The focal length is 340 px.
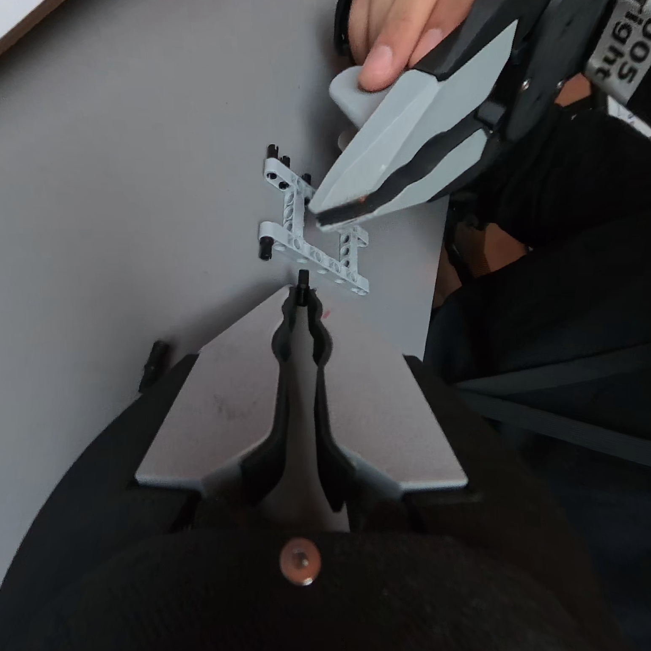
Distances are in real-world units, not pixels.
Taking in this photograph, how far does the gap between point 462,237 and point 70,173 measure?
52.1 centimetres

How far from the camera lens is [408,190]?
160mm

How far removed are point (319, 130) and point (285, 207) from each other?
7.1 cm

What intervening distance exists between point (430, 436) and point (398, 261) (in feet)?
0.687

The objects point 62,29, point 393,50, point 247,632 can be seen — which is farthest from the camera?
point 393,50

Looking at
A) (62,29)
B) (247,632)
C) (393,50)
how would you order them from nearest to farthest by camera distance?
(247,632) → (62,29) → (393,50)

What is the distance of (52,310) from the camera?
0.276 ft

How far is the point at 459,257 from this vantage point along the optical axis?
0.505 meters

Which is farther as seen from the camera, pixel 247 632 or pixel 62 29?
pixel 62 29

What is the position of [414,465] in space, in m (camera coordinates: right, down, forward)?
(0.017, 0.027, 0.068)

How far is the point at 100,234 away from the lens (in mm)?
96

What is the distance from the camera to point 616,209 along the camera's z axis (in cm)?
33.3

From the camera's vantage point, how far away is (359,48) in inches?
7.31

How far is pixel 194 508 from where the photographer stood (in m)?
0.060

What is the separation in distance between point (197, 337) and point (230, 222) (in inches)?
2.01

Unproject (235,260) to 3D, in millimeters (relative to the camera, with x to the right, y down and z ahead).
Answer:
(-37, -27, 136)

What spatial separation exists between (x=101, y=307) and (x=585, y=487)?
0.996 ft

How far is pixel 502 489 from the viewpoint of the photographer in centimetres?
6.6

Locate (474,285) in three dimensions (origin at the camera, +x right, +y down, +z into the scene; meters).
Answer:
(0.161, -0.045, 0.386)

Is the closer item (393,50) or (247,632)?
(247,632)

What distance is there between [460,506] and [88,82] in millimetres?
148

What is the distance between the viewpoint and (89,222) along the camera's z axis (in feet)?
0.309

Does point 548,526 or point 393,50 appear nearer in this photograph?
point 548,526
